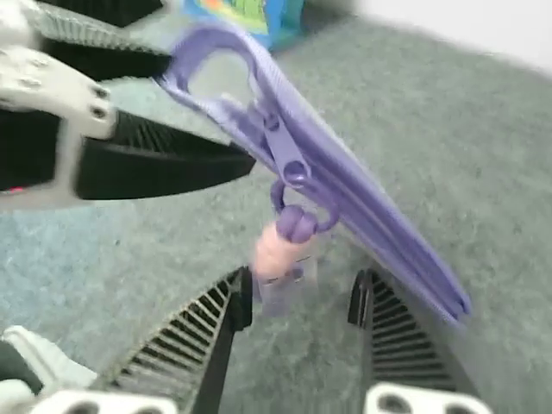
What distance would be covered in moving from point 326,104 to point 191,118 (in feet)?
0.502

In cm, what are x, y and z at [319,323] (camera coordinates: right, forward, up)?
(2.5, 27.6, -8.3)

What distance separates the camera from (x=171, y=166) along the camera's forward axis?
0.440 ft

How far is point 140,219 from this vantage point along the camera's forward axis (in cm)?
35.9

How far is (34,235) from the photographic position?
364mm

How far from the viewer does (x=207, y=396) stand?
0.085 m

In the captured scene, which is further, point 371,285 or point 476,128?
point 476,128

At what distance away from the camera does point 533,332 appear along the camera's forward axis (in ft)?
0.835

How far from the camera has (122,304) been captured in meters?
0.307

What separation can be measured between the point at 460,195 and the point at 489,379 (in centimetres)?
14.8

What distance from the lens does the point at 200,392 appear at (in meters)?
0.081

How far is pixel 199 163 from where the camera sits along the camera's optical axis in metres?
0.140

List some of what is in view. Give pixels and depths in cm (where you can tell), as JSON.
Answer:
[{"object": "pink charm", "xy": [279, 250]}, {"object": "zip slider", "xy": [285, 159], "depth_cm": 13.4}]

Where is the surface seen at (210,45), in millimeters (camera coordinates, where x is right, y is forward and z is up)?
(-36, 188, 78)

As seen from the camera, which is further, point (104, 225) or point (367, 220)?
point (104, 225)

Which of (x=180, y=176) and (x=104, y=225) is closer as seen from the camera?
(x=180, y=176)

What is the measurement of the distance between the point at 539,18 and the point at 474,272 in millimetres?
289

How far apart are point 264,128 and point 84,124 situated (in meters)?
0.058
